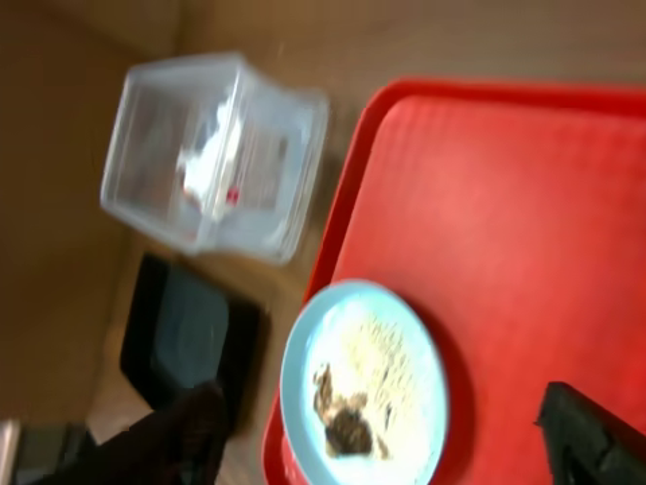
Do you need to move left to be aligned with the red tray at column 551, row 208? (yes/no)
no
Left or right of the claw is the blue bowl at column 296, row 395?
left
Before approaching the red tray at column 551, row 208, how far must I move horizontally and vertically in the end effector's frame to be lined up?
11.1 centimeters right and 3.0 centimeters down
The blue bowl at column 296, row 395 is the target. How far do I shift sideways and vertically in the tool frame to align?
8.5 centimeters left and 23.7 centimeters down
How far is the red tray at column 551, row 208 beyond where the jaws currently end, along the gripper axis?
about 20.4 centimeters
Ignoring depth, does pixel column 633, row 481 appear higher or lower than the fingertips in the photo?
lower
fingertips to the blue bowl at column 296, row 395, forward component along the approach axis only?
about 24.6 centimeters
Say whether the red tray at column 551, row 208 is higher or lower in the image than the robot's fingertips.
higher
